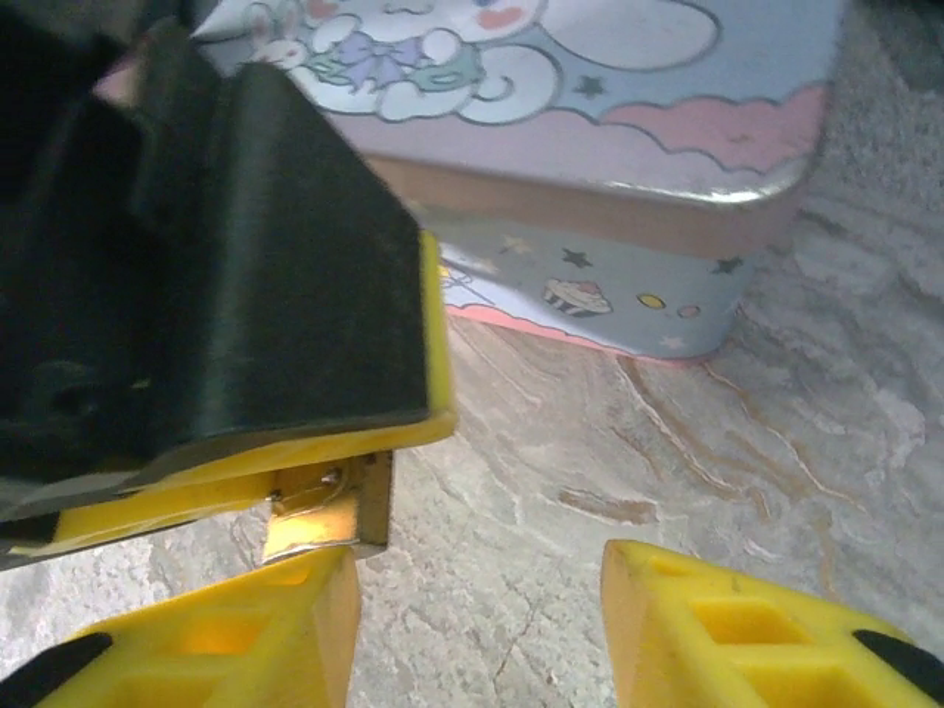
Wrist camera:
Prompt: In the gripper's frame, what's the up/down move from the current aim to the pastel cartoon tin at <590, 89>?
Options: down 71 mm | up 71 mm
Response: up 71 mm

Prompt: How far is the pastel cartoon tin at <590, 89> in front of your fingers, counting only the gripper's forward direction?
Options: 57 mm | 40 mm | 82 mm
Response: 40 mm

Prompt: Is the pastel cartoon tin at <590, 89> leftward or rightward of the gripper?
Options: left | right
Response: right

